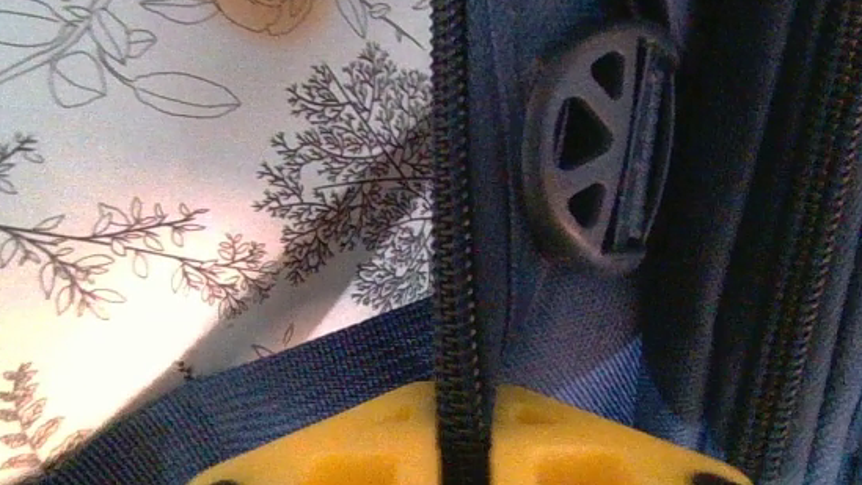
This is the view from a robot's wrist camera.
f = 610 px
If this photo were rotated 360 degrees, which side would the round plastic buckle @ (597, 156) be on, left or right?
right
Would swinging the camera right bring the backpack @ (825, 124) closer to the middle of the image?
yes
